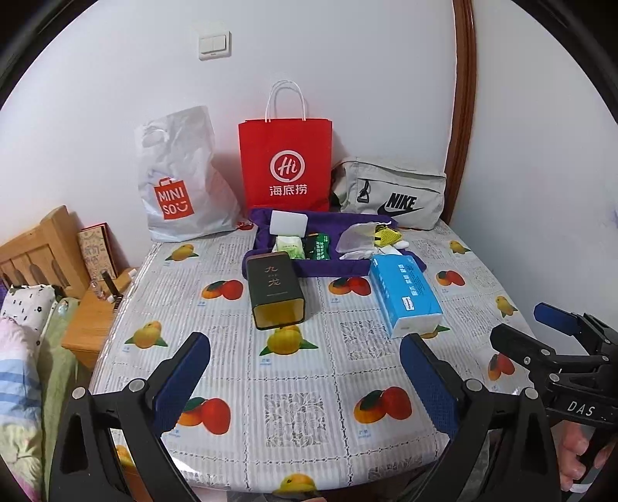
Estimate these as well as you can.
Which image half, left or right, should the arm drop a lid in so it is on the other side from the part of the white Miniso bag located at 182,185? right
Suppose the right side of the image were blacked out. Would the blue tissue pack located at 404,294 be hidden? yes
